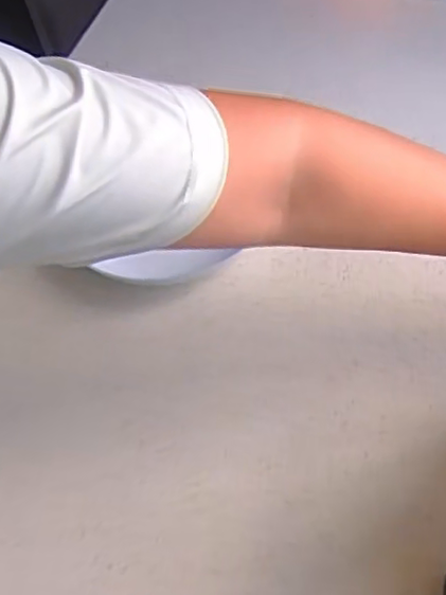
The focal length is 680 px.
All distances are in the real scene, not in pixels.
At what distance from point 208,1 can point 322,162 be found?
65.6 centimetres

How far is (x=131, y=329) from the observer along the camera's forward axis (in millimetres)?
565

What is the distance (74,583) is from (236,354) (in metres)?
0.185

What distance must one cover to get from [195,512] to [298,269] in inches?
7.96

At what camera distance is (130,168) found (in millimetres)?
276

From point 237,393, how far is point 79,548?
0.146m

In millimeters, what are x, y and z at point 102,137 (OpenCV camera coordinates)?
(-47, -64, 271)

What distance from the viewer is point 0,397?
21.94 inches

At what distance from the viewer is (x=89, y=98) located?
0.882 ft

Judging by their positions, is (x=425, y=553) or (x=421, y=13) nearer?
(x=425, y=553)

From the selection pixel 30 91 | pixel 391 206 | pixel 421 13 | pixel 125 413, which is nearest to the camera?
pixel 30 91

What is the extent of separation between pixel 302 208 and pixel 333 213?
0.062 ft

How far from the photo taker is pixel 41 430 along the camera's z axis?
21.17 inches

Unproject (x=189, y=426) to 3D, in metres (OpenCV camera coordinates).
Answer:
(-0.023, 0.093, 0.526)

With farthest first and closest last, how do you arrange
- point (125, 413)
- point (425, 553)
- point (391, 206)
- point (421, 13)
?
point (421, 13) > point (125, 413) > point (425, 553) > point (391, 206)

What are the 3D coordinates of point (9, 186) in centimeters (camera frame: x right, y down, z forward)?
(-7.6, -4.1, 25.3)

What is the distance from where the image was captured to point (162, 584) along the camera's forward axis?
0.476 m

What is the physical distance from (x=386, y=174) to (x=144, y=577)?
0.307 m

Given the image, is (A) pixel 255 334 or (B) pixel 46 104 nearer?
(B) pixel 46 104

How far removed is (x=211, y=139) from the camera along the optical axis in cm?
29.9

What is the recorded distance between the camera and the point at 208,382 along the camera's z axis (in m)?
0.540

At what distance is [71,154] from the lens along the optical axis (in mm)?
264

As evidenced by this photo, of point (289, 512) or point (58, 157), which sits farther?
point (289, 512)
